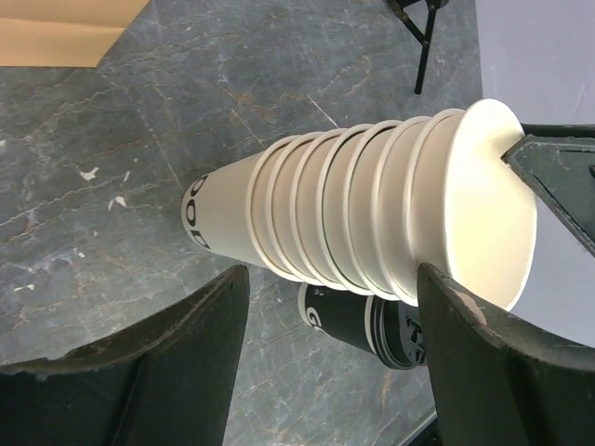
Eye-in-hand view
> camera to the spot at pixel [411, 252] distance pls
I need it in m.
The depth is 0.143 m.
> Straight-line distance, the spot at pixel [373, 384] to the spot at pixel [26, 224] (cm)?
~36.9 cm
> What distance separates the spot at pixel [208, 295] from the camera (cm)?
Depth: 11.4 cm.
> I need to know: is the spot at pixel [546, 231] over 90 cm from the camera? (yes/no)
no
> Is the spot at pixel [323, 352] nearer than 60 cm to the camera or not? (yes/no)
yes
